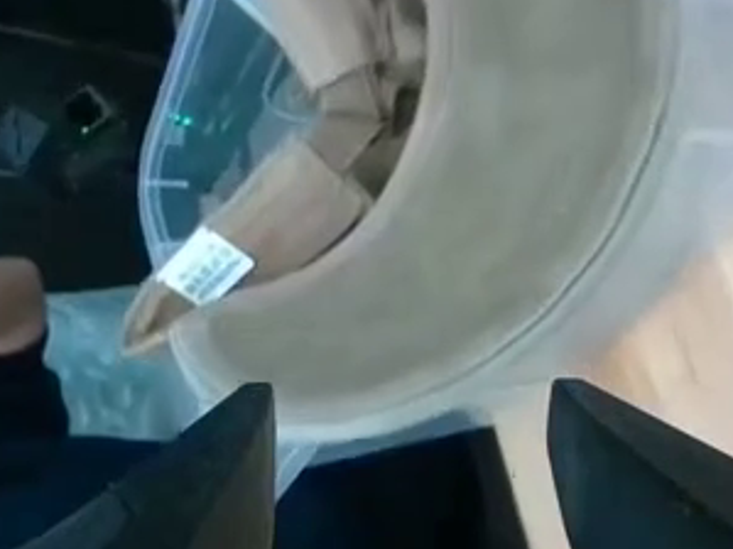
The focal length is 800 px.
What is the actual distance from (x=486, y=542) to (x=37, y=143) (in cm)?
45.8

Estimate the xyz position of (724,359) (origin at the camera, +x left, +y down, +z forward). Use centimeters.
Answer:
(-13.0, 3.1, 28.9)

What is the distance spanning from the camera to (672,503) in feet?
0.238

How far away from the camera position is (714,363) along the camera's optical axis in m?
0.293

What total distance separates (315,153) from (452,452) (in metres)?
0.233

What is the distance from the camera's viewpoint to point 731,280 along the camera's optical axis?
0.942ft

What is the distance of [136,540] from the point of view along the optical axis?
0.064 m

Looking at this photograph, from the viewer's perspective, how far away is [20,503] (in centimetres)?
85.4

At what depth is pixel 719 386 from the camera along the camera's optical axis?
0.291 meters

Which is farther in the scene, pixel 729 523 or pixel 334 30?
pixel 334 30

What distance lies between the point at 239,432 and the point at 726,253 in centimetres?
25.0

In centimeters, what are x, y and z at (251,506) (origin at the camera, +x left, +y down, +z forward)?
(1.3, 2.6, 8.7)

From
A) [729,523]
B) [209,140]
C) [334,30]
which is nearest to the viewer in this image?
[729,523]

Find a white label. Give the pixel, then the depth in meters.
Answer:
(204, 270), 0.250 meters

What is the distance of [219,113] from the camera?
356 millimetres

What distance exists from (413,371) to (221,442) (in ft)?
0.467

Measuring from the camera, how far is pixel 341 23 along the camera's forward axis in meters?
0.228
